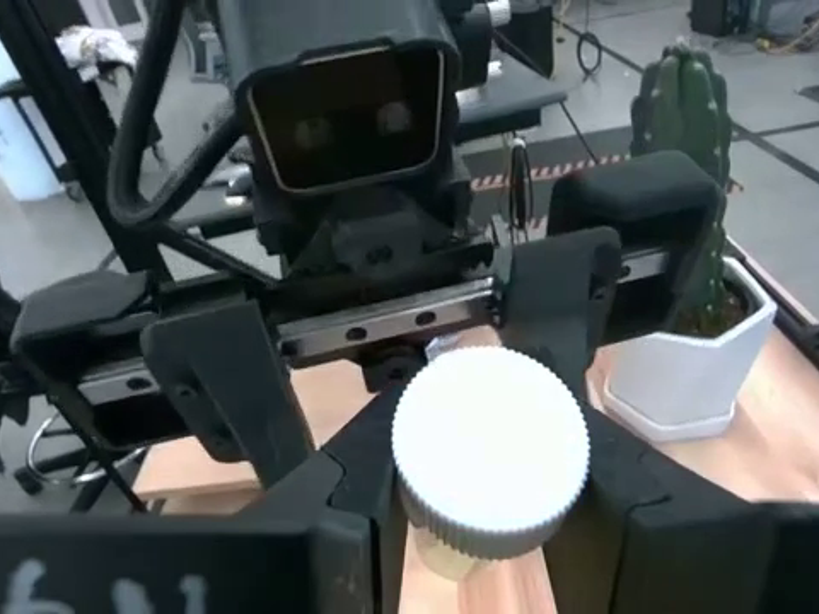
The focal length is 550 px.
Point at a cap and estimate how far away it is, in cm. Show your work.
Location: (488, 427)
Endpoints: (490, 347), (490, 558)
Span in the image = 558 - 347 = 211 px
Actual span ≈ 2.7 cm
Depth = focal length * actual span / span in the image = 550 * 2.7 / 211 = 7.0 cm
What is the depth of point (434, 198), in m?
0.15
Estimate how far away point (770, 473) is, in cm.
48.8
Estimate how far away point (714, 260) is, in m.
0.45
